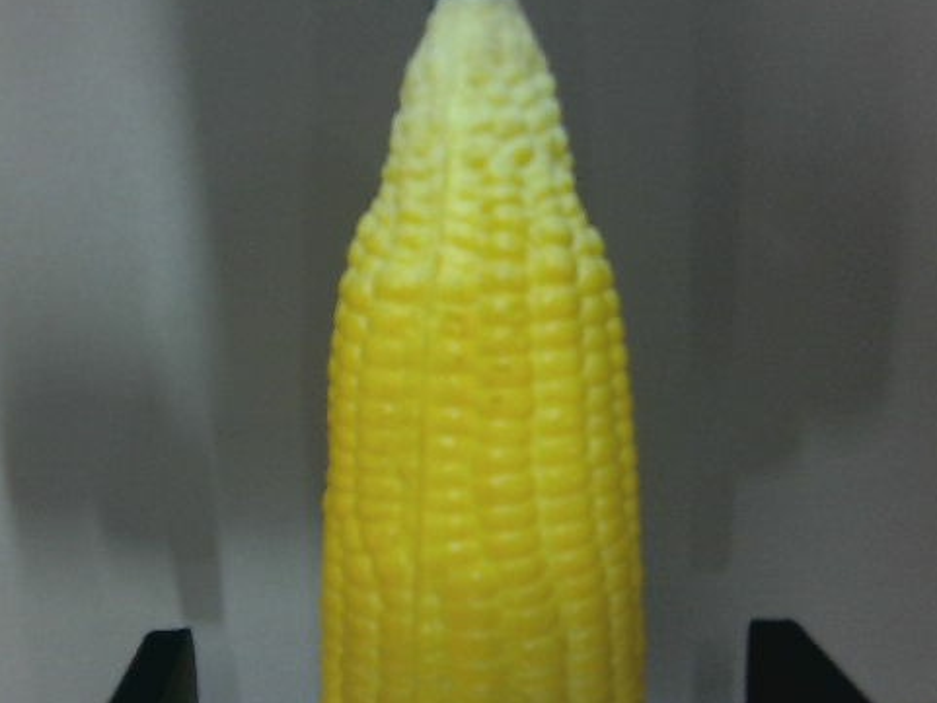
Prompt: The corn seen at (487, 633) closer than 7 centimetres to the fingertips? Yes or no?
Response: yes

